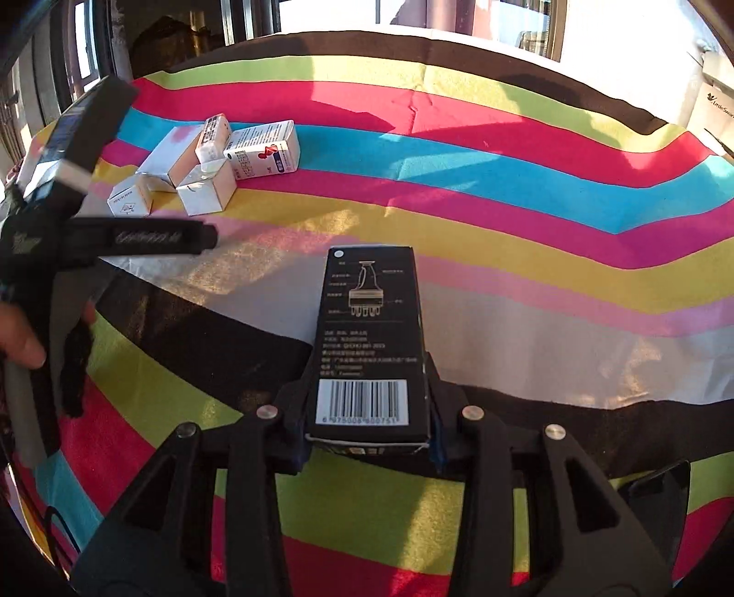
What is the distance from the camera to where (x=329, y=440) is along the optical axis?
7.3 centimetres

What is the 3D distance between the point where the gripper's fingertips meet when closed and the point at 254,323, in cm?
6.9

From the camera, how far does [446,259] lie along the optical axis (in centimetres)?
17.7

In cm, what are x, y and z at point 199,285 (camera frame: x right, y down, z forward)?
(-11.3, -0.1, 16.2)

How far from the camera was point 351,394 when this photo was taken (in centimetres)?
8.1

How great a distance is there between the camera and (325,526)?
81mm

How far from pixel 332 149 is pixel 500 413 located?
0.872ft

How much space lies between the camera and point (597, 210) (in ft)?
0.667

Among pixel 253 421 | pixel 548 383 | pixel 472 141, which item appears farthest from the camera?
pixel 472 141

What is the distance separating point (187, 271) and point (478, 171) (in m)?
0.259

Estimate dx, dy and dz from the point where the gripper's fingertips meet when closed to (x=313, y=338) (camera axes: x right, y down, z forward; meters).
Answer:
(-0.031, -0.011, 0.011)

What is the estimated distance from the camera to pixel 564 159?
9.02 inches

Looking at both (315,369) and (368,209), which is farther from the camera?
(368,209)

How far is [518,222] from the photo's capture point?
20.3 cm

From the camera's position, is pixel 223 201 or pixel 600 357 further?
pixel 223 201

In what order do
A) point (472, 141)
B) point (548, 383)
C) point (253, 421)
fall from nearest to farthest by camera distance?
point (253, 421), point (548, 383), point (472, 141)

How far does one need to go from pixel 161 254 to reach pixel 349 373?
4.80 inches

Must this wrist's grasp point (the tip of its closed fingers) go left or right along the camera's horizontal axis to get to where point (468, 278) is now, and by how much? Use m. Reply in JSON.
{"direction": "right", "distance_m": 0.058}

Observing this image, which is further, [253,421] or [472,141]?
[472,141]

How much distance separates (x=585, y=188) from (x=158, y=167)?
449mm

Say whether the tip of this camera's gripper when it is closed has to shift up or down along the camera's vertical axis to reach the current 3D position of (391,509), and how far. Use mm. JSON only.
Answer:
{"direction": "down", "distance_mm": 52}

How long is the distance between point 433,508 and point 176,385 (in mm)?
137

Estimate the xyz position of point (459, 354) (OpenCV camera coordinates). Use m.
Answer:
(0.044, 0.033, 0.133)

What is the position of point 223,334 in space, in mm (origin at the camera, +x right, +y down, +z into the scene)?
(-81, 26, 140)

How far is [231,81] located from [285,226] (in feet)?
0.923

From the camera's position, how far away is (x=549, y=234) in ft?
0.639

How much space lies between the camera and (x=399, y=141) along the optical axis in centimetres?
25.5
